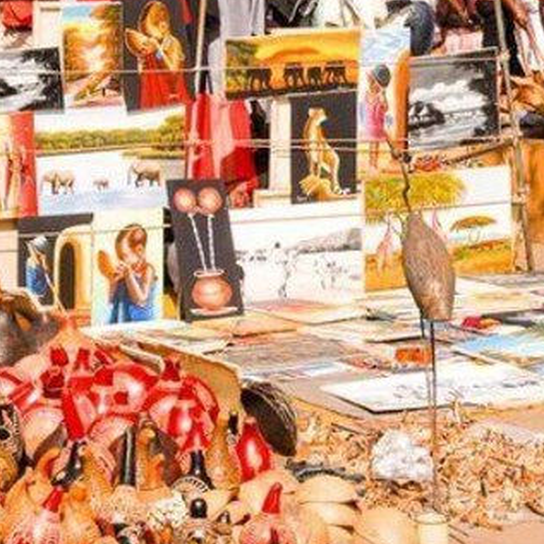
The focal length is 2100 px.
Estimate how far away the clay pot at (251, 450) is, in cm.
666.4
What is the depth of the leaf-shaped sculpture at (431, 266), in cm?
672.7
